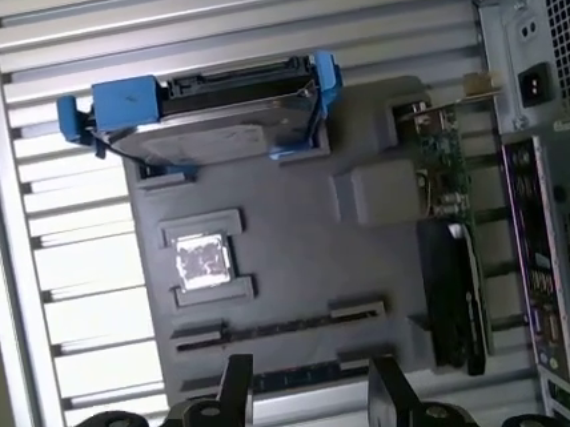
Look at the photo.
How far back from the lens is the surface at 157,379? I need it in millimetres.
Approx. 376 mm.

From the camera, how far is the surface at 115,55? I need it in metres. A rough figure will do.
Approx. 0.37 m.

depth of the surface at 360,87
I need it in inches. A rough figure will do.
Approx. 14 in.

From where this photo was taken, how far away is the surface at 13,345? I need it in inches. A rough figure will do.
Approx. 15 in.

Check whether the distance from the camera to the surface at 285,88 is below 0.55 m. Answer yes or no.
Yes.

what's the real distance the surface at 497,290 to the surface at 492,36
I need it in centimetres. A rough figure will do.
Approx. 18 cm.

